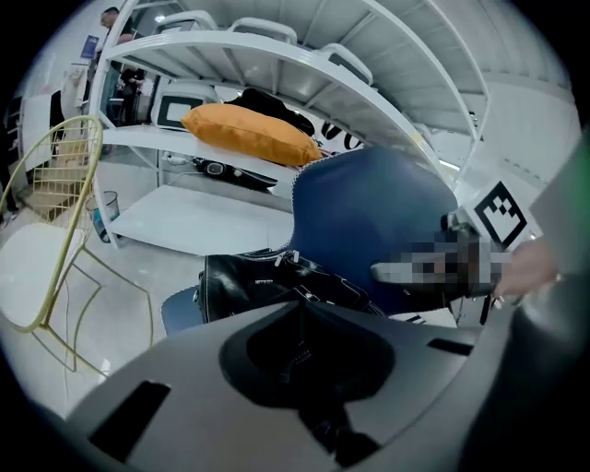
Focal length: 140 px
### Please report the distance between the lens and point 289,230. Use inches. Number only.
43.6

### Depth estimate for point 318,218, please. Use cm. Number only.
37.2

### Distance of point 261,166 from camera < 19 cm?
No

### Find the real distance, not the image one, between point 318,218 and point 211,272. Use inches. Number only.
11.1

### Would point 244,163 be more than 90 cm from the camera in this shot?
No

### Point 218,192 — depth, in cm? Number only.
107.5

